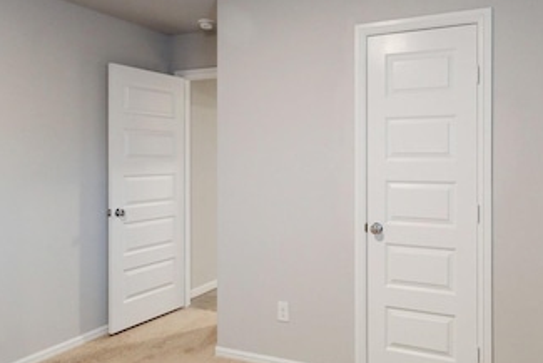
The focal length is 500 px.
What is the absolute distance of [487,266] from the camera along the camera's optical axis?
2586 millimetres

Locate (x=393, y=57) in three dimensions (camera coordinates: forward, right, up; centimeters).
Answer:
(282, 71, 71)

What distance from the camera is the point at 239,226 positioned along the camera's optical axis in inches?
134

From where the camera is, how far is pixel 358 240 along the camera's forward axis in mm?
2955

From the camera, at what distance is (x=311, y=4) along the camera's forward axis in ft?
10.1

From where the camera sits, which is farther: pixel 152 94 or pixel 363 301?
pixel 152 94

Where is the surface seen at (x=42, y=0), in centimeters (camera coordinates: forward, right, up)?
(349, -153, 123)

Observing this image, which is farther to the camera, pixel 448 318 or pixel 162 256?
pixel 162 256

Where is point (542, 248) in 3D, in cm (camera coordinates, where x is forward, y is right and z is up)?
(245, 137, -33)

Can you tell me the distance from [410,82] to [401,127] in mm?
258

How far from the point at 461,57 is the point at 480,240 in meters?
0.98

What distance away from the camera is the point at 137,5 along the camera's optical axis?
371 centimetres

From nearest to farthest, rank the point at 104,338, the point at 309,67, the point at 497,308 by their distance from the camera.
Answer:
the point at 497,308 < the point at 309,67 < the point at 104,338

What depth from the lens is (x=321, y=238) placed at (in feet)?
10.2

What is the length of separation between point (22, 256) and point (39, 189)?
45 cm

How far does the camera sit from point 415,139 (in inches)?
109

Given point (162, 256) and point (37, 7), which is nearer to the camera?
point (37, 7)

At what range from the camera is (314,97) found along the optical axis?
309cm

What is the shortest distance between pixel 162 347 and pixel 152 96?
6.42 ft

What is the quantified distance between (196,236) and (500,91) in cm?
325

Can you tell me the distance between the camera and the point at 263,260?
333 centimetres

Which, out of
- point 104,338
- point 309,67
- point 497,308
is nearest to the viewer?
point 497,308

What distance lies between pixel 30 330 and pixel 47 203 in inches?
32.9
